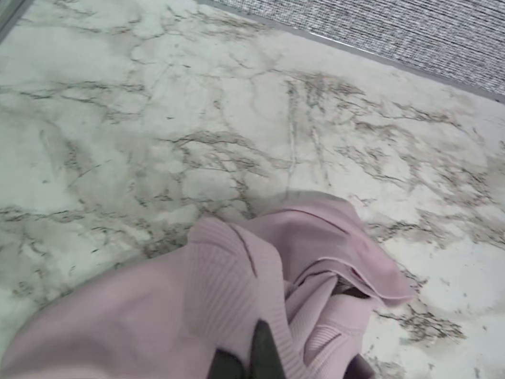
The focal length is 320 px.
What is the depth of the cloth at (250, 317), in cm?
25.5
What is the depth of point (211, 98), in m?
0.378
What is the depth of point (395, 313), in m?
0.312
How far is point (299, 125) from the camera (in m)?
0.386
